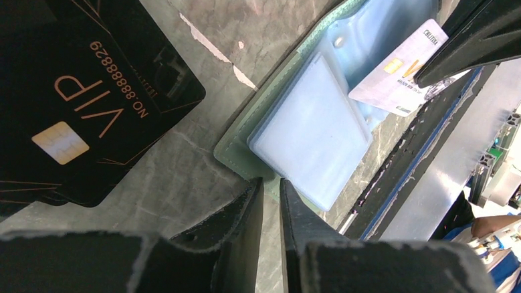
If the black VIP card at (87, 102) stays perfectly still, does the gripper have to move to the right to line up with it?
No.
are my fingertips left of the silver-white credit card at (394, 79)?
Yes.
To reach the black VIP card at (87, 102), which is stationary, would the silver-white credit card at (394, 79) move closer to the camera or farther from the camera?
closer
